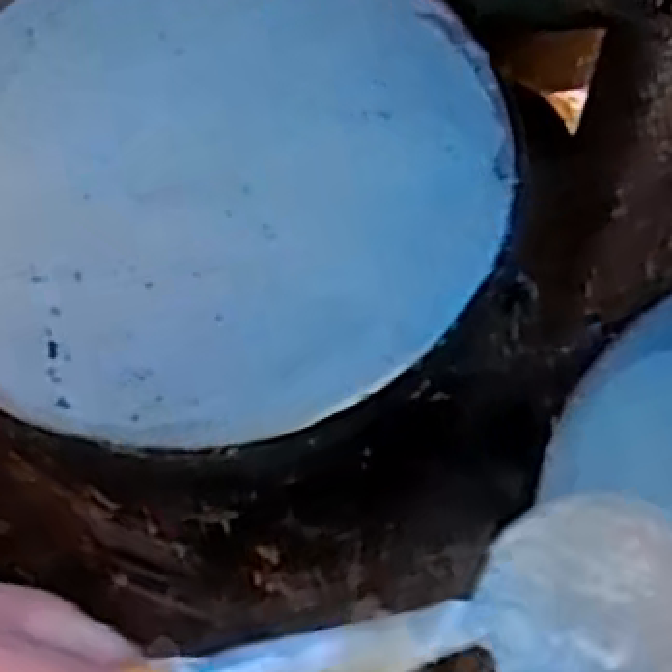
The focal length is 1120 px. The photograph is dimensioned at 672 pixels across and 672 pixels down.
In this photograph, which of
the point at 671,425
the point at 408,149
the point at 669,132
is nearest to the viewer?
the point at 671,425

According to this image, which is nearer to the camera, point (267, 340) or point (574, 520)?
point (574, 520)

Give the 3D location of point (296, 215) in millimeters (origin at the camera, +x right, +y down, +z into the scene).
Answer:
(-23, -69, 640)

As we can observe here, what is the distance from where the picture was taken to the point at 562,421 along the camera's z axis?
0.60 m

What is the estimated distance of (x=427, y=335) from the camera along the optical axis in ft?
2.03

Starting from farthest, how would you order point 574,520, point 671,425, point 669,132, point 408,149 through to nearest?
point 669,132 → point 408,149 → point 671,425 → point 574,520

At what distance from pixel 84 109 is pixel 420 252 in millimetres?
226

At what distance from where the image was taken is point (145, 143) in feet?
2.16

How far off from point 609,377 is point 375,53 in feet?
0.81

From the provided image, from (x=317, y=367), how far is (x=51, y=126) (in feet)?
0.76

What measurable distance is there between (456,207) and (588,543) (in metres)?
0.23

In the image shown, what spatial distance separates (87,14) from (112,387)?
10.54 inches

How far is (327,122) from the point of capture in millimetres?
666

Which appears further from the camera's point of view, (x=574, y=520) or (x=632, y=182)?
(x=632, y=182)

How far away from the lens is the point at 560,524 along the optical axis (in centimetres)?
47.7

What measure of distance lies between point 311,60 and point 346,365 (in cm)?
20.1

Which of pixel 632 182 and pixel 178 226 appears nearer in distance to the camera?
pixel 178 226

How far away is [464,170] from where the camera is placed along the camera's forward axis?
2.170ft

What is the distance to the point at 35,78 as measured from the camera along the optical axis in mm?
702

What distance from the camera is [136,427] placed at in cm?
59.3

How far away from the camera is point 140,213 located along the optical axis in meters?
0.64

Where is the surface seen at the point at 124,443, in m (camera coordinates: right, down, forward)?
(-0.113, 0.057, 0.595)

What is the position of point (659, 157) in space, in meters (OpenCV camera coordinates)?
(0.249, -0.138, 0.878)
